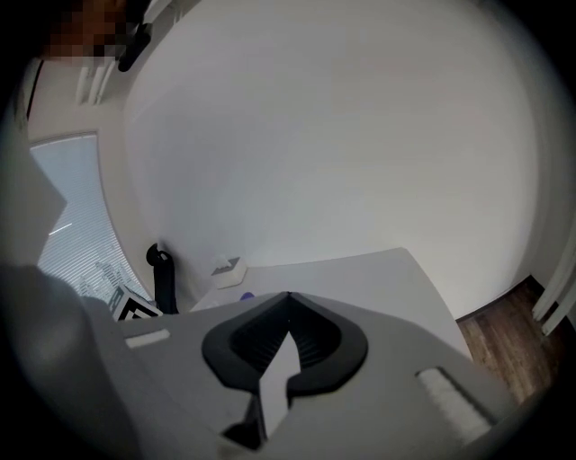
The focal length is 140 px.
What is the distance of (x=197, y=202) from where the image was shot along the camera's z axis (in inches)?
22.33

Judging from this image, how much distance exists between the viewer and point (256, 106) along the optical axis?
35.2 cm

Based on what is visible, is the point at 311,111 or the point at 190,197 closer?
the point at 311,111

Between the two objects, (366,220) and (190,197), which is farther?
(190,197)

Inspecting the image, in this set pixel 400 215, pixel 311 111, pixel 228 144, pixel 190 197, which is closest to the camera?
pixel 311 111

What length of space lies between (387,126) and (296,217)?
0.40m

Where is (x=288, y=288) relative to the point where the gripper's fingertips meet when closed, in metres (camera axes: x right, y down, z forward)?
(0.001, 0.148, 0.309)

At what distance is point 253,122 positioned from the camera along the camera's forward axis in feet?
1.24

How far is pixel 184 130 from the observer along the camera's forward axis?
449 millimetres

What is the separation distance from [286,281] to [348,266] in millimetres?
216

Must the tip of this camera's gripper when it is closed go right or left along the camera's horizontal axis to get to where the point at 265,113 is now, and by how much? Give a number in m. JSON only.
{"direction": "left", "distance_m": 0.070}

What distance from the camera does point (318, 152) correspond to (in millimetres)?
367

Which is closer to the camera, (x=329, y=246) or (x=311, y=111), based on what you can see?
(x=311, y=111)

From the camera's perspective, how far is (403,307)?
0.21 m

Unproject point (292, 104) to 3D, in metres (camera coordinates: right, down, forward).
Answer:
(0.008, -0.367, 0.327)

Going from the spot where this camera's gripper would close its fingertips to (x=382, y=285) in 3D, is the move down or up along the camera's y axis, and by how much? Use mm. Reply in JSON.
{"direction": "down", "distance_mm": 98}

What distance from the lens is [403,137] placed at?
0.28 metres

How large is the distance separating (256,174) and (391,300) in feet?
1.74

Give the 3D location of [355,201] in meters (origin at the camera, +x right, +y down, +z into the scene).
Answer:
(0.202, -0.077, 0.390)

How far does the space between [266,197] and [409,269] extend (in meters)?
0.49

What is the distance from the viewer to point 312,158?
1.240ft

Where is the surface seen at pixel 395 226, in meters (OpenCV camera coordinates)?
(0.343, 0.001, 0.378)

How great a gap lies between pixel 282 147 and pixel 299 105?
0.463ft

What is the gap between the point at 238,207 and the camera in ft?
1.69

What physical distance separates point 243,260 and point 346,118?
0.67 m

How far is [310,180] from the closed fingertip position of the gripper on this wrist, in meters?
0.36

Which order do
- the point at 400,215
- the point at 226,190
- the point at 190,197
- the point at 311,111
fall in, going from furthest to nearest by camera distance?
1. the point at 190,197
2. the point at 226,190
3. the point at 400,215
4. the point at 311,111
